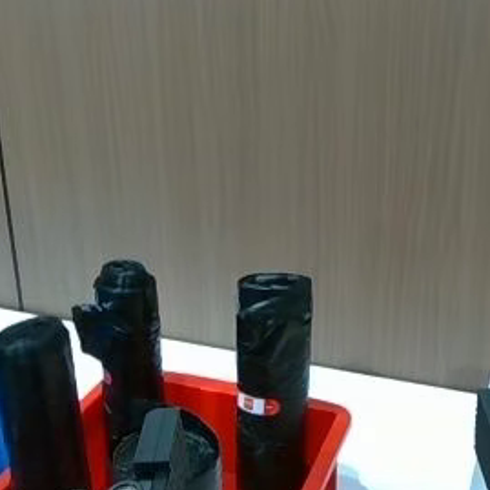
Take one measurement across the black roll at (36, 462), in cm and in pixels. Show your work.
Real size: about 3.7 cm
Endpoints: (10, 465), (84, 457)
Size in pixels = sqrt((84 - 10)^2 + (465 - 457)^2) = 74 px
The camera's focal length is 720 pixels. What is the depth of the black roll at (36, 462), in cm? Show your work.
Depth = focal length * real size / size in pixels = 720 * 3.7 / 74 = 36.0 cm
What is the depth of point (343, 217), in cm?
61.0
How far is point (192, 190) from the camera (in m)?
0.647
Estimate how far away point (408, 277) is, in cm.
60.8
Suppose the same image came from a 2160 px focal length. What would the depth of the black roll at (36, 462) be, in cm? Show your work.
Depth = focal length * real size / size in pixels = 2160 * 3.7 / 74 = 108.0 cm
